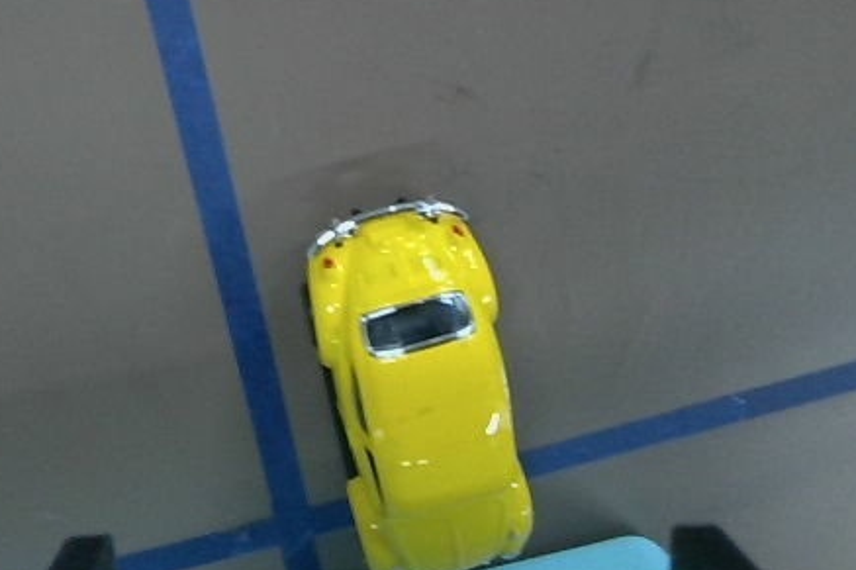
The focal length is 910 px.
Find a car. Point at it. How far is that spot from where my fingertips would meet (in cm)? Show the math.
Where the fingertips would meet: at (386, 549), depth ≈ 16.0 cm
Car: at (400, 281), depth ≈ 21.8 cm
Ahead = object depth - fingertip depth = 21.8 - 16.0 = 5.8 cm
Right of the fingertips ≈ 0.8 cm
Down from the fingertips ≈ -4.3 cm
Distance = √(ahead² + right² + down²) = √(5.8² + 0.8² + (-4.3)²) = 7.3 cm
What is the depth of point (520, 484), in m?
0.239
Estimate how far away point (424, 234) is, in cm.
22.3
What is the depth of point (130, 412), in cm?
24.6
